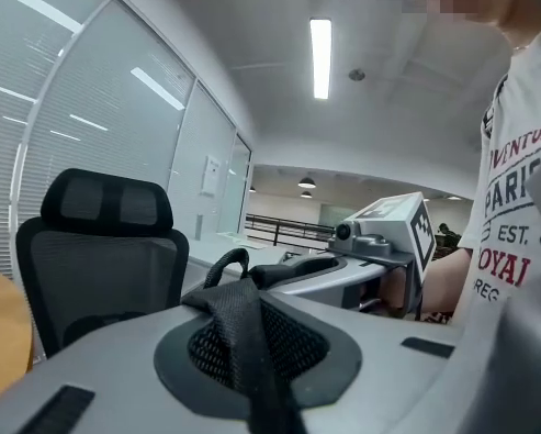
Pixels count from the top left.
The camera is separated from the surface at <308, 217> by 181.9 inches.
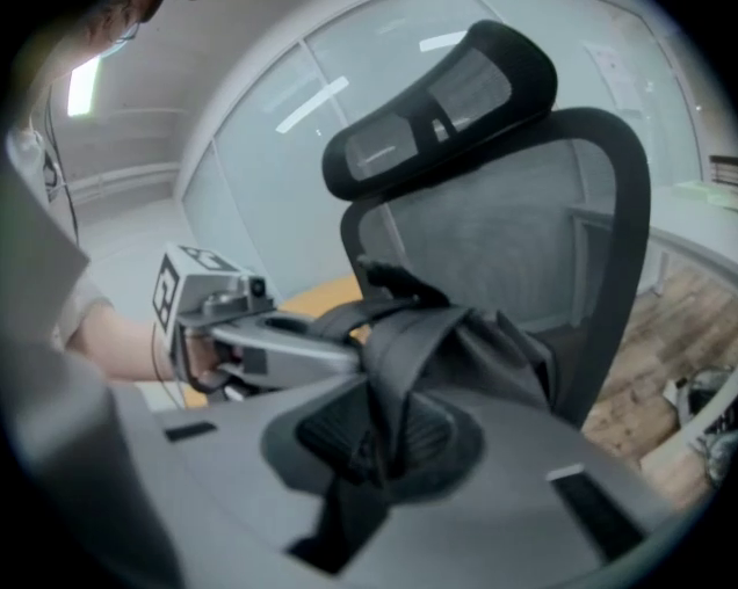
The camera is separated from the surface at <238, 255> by 54.3 inches.
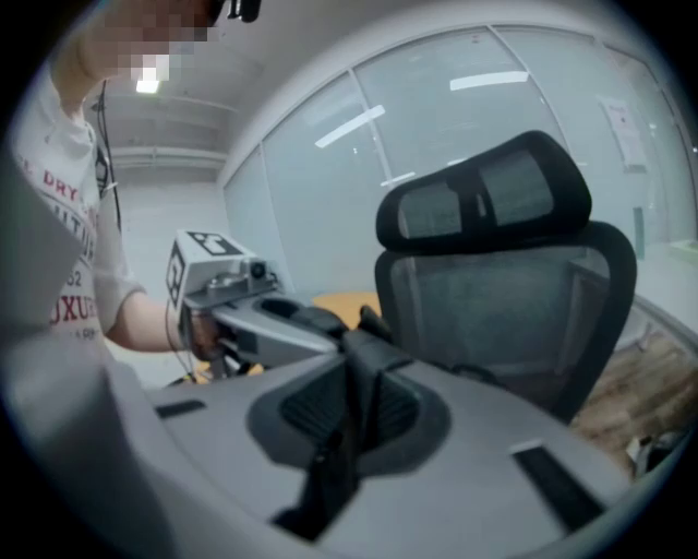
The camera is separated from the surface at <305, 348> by 4.2 inches.
